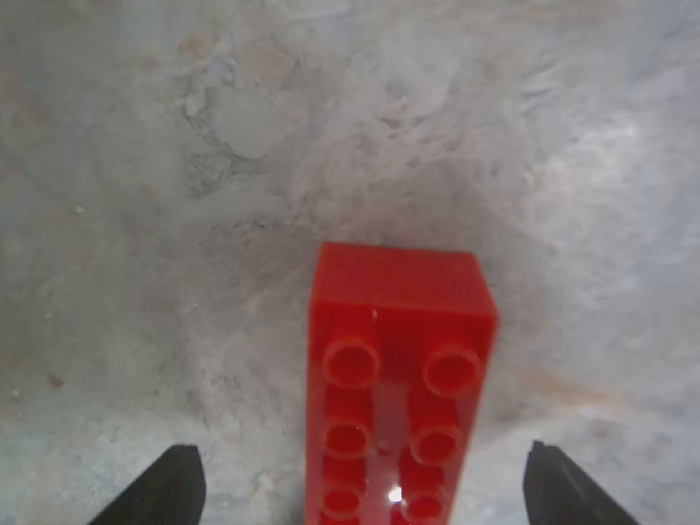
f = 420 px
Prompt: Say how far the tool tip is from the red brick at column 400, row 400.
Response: 3 centimeters

